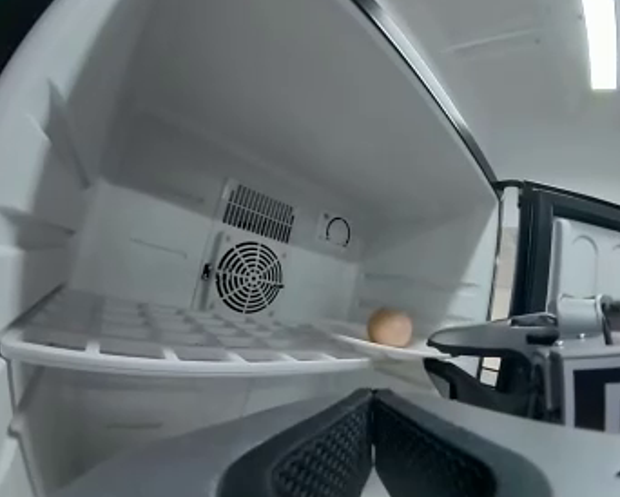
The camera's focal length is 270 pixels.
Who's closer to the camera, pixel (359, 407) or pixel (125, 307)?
It's pixel (359, 407).
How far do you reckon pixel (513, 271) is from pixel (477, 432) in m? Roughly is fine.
Approximately 0.26 m.
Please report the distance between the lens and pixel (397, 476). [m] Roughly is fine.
It's about 0.08 m away.
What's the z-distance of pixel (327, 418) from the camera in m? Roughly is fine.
Roughly 0.08 m from the viewpoint.
